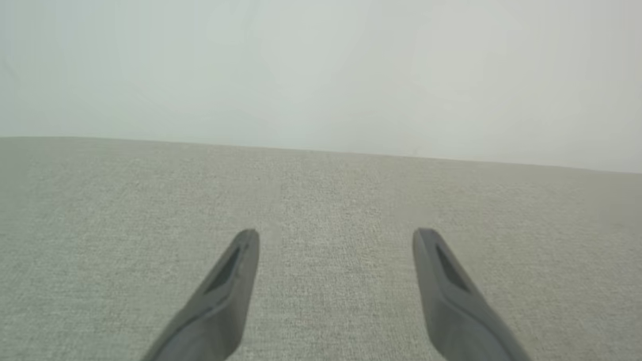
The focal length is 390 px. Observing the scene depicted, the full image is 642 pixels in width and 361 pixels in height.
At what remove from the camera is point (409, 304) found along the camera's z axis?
0.713 feet

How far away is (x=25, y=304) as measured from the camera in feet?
0.641

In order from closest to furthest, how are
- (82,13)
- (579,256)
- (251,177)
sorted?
(579,256), (251,177), (82,13)

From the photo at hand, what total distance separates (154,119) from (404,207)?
414mm

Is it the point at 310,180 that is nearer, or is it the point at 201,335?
the point at 201,335

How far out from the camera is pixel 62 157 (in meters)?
0.356

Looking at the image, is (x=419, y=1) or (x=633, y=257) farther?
(x=419, y=1)

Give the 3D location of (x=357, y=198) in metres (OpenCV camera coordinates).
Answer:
(0.031, 0.015, 0.323)

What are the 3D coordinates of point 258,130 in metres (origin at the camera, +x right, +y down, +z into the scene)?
(-0.093, -0.074, 0.591)

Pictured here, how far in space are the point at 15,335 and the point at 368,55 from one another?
507mm

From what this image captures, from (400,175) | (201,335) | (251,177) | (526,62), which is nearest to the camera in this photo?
(201,335)

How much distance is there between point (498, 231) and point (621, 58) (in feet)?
1.644

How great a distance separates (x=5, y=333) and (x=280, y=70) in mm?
454

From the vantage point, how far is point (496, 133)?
630 millimetres

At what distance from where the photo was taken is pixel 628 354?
200 mm

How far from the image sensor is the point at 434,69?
0.577m

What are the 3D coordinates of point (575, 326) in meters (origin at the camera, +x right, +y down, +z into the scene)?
(0.156, 0.088, 0.215)

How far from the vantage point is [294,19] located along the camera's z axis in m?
0.533

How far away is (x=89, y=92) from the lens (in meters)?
0.544

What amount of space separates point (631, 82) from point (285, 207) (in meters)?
0.645

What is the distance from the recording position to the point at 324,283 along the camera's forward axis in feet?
0.741

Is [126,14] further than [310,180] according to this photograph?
Yes

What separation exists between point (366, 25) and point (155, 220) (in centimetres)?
40.6
